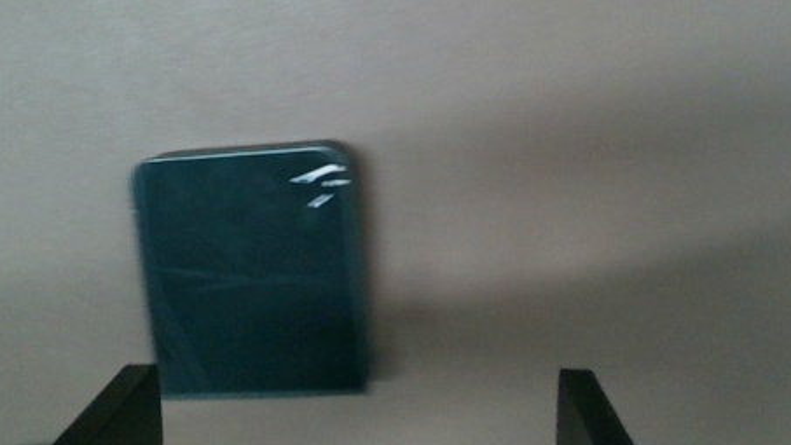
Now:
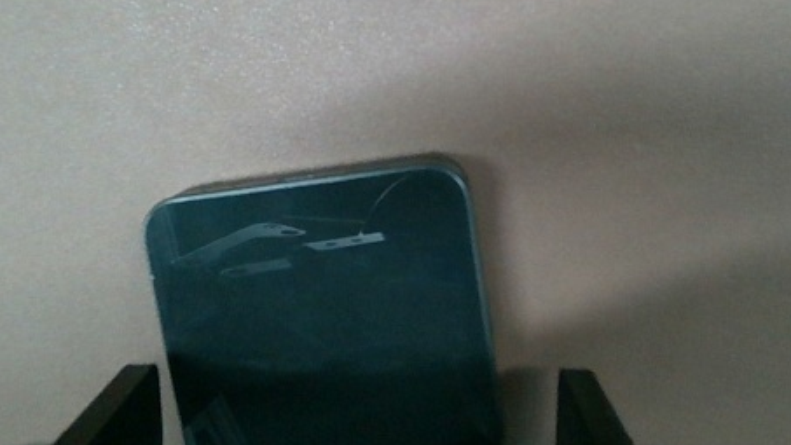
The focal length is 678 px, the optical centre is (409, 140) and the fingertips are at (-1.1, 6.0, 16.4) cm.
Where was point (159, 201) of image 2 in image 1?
[140, 161]
